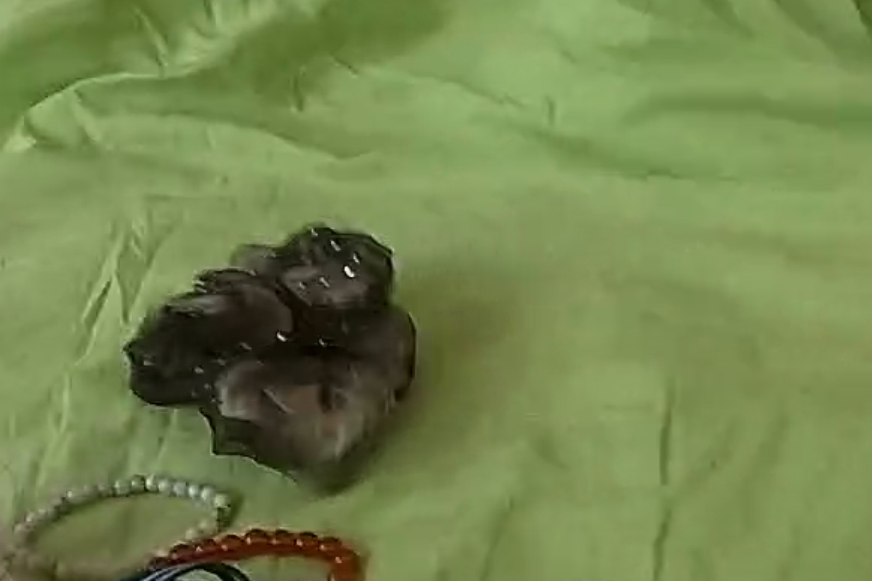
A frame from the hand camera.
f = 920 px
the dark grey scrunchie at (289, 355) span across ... 0.08 meters
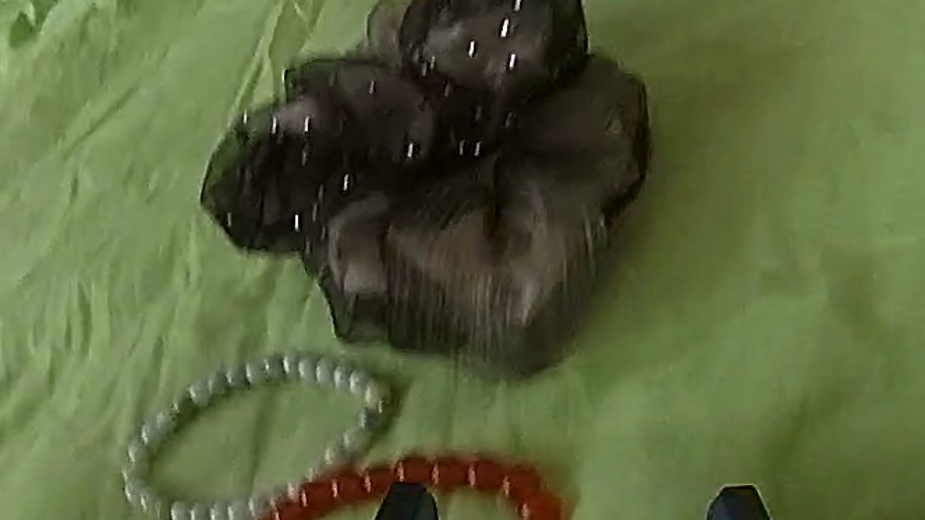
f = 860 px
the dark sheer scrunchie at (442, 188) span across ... 0.08 meters
